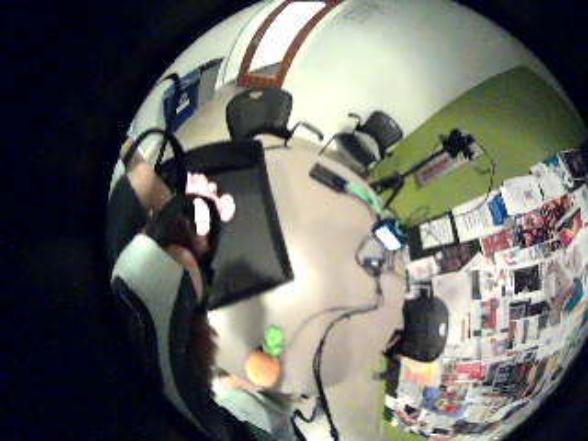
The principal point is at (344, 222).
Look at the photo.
Operator: the depth at pixel (x=388, y=333) (meters)?
Robot: 0.503
Operator: Which of these two is further from the camera: pixel (x=408, y=129), pixel (x=357, y=201)?
Robot: pixel (x=408, y=129)
Operator: Depth estimate for pixel (x=304, y=195), please. Use meters.
Robot: 0.530
Operator: Of pixel (x=260, y=271) and pixel (x=305, y=236), which is a longer way from the camera?
Robot: pixel (x=305, y=236)
Operator: Estimate, in the real 3D scene, the distance from pixel (x=305, y=236) to pixel (x=333, y=342). Use meters.
Robot: 0.376
Operator: How far away from the viewer does pixel (x=333, y=342) sit (meters)?
Robot: 0.392
Operator: If I drew a straight line from pixel (x=357, y=201) to pixel (x=388, y=333), how long would it be (meters)?
Robot: 0.596
